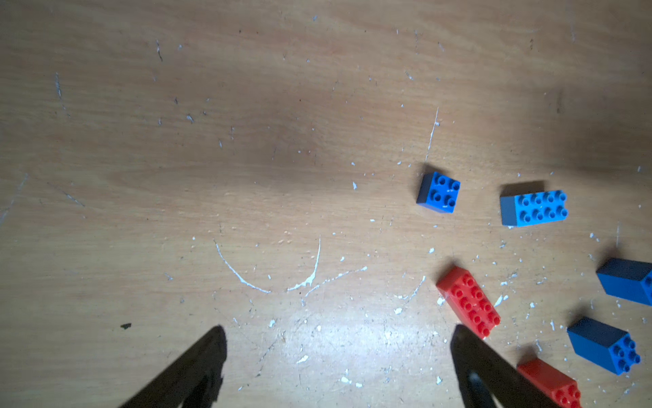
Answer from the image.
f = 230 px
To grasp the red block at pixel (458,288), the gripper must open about 0.035 m.
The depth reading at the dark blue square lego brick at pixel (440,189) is 0.235 m.
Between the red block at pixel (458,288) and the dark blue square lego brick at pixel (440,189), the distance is 0.097 m.
